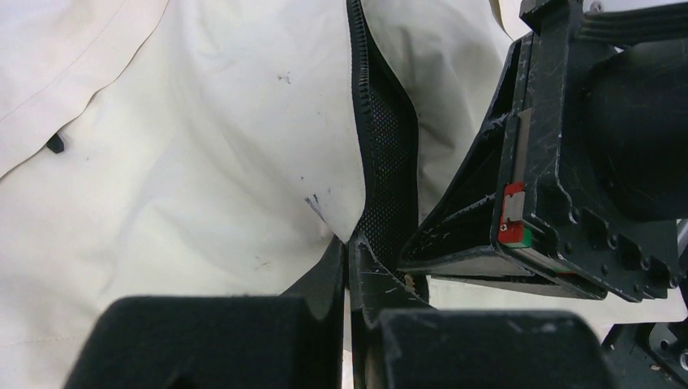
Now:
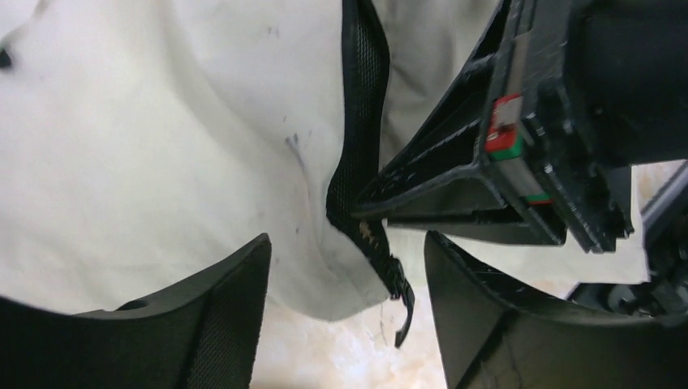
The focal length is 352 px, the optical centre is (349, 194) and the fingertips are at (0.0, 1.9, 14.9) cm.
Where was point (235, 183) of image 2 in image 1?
[253, 237]
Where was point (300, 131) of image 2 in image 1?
[319, 190]
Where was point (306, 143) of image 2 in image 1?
[326, 202]
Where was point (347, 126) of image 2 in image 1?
[367, 186]
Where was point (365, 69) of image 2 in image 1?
[386, 134]
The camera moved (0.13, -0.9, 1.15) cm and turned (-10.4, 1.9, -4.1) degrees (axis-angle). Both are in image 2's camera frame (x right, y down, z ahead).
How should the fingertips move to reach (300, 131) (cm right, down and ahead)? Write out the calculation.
In image 1: (319, 190)
Lens distortion: small
Corrected for the turn = (319, 190) rotated by (10.4, -1.9, 4.1) degrees = (309, 123)
Shift in x = 309 - 300 = 9 px, too small to triangulate
Depth ≈ 20.4 cm
Right of the camera = (x - centre x) · depth / focal length = (300 - 349) · 20.4 / 352 = -2.8 cm
Down from the camera = (y - centre y) · depth / focal length = (131 - 194) · 20.4 / 352 = -3.7 cm
From the fingertips = (right, down, depth) - fingertips = (-2.8, -3.7, 20.4) - (0.0, 1.9, 14.9) = (-2.8, -5.6, 5.5) cm
Is that point where the fingertips would close? no
